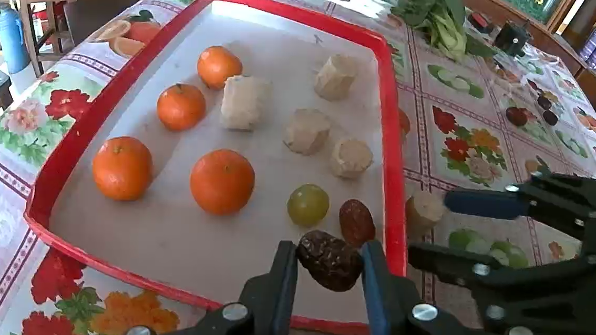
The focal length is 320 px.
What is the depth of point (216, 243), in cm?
16.4
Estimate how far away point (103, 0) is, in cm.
79.3
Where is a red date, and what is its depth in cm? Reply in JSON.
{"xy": [355, 222], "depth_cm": 18.5}
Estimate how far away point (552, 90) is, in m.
0.527
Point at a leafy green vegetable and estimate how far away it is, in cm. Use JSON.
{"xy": [437, 17], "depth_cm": 42.5}
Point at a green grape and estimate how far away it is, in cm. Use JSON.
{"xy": [307, 206], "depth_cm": 17.5}
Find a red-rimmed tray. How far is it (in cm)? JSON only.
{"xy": [69, 147], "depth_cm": 14.4}
